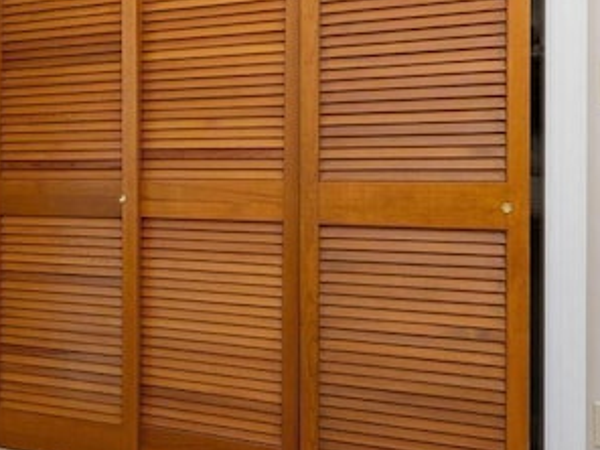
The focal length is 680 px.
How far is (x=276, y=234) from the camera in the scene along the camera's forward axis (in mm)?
2075

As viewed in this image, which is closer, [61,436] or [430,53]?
[430,53]

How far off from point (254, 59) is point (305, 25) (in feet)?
0.62

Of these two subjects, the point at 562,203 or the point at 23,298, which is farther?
the point at 23,298

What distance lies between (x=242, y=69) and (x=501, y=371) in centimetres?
109

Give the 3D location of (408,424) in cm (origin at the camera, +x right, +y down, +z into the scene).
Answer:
(28, 53, 200)

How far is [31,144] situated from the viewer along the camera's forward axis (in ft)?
7.21

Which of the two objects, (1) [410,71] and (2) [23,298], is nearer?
(1) [410,71]

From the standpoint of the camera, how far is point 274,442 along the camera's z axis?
2.12 m

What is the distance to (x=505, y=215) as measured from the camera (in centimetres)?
189

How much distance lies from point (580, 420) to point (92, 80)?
1.66 metres

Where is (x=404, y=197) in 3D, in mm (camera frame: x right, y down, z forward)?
(271, -80, 1937)

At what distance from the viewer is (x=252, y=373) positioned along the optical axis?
212 cm

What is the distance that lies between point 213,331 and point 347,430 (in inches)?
18.6

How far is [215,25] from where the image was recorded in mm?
2048

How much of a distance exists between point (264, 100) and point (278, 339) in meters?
0.72

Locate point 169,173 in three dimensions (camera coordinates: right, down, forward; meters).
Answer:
(-0.42, -0.16, 2.13)

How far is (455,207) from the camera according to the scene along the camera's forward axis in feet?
6.26

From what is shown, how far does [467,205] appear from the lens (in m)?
1.90

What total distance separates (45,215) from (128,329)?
0.48 metres

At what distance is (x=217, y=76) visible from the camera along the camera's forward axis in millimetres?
2062
